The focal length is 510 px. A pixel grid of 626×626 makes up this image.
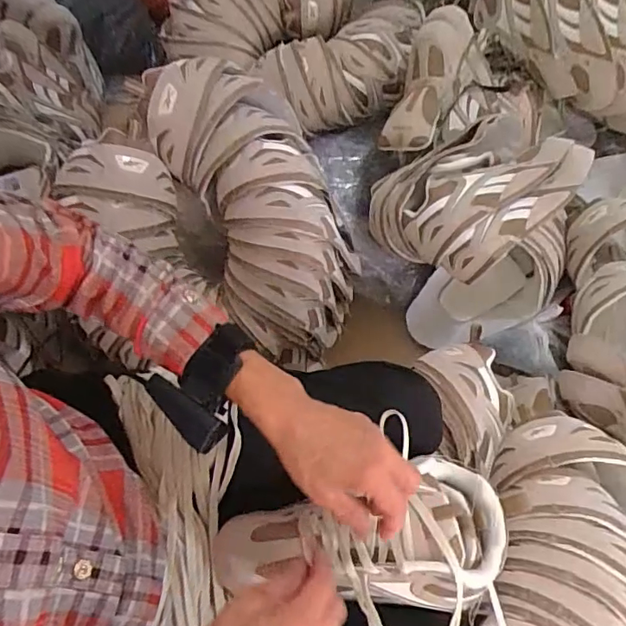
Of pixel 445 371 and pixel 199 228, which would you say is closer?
pixel 445 371

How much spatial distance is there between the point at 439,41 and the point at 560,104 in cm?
31.3

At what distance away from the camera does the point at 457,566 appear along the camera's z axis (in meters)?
0.412

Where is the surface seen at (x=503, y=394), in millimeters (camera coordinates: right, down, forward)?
(234, 100, 631)

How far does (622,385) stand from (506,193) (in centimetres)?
29.9

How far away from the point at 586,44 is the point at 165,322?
0.834 metres

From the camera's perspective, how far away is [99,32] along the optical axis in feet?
3.686

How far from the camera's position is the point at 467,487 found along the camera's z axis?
48.0 cm

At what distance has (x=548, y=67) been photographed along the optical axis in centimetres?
86.7

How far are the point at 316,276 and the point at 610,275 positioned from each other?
18.29 inches

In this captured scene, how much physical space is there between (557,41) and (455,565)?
81.6cm

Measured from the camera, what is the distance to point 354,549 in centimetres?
43.9

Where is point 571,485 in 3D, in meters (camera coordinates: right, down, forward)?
(0.278, 0.186, 0.553)

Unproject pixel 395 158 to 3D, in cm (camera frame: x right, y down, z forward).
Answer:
(13.9, -26.0, 86.5)

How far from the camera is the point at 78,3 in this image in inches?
44.89

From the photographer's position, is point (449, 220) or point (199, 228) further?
point (199, 228)

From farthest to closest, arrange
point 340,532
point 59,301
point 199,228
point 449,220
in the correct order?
point 199,228 → point 449,220 → point 340,532 → point 59,301

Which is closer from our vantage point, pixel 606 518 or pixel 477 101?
pixel 606 518

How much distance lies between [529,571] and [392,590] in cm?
15.5

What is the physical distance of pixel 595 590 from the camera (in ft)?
1.560

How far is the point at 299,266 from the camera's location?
2.226 feet

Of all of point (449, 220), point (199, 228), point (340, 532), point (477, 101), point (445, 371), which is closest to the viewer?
point (340, 532)

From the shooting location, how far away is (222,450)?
0.472m
